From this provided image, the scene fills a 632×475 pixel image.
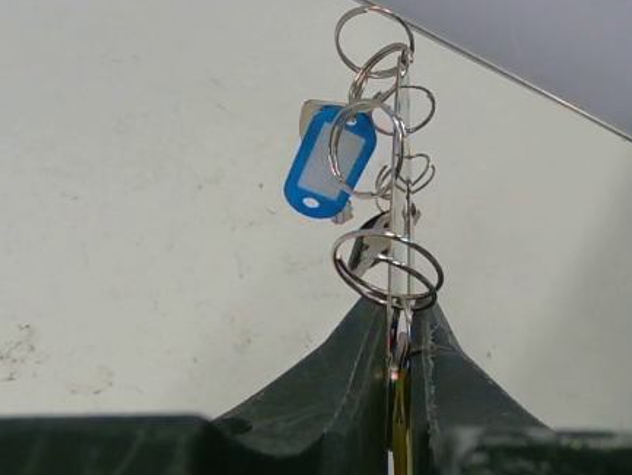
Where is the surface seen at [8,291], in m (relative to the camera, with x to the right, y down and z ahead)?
(-0.187, 0.033, 0.426)

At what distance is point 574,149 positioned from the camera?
599 mm

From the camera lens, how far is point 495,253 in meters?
0.492

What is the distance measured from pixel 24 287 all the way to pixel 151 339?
88 mm

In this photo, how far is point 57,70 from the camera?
577 millimetres

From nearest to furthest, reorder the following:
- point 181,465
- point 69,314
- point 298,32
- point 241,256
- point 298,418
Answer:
1. point 181,465
2. point 298,418
3. point 69,314
4. point 241,256
5. point 298,32

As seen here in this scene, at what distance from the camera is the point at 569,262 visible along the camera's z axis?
0.495 meters

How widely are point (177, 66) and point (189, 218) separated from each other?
19.0cm

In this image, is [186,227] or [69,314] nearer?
[69,314]

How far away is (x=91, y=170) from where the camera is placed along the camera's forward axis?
1.653 feet

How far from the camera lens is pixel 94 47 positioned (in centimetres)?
60.7

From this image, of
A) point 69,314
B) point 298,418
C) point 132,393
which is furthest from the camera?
point 69,314

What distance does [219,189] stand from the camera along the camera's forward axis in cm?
50.5

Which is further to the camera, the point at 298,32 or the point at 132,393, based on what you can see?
the point at 298,32

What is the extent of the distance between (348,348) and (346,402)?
22mm

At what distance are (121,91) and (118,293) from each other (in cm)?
21.4

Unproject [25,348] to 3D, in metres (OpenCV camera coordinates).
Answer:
(-0.166, 0.065, 0.401)

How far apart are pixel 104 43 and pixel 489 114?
368mm

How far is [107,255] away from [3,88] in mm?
200

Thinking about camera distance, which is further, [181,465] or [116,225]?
[116,225]

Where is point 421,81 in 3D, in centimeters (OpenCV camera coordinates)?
(10.9, -16.0, 64.1)

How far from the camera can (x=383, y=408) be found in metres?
0.114

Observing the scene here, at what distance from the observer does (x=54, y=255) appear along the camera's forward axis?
0.448 metres
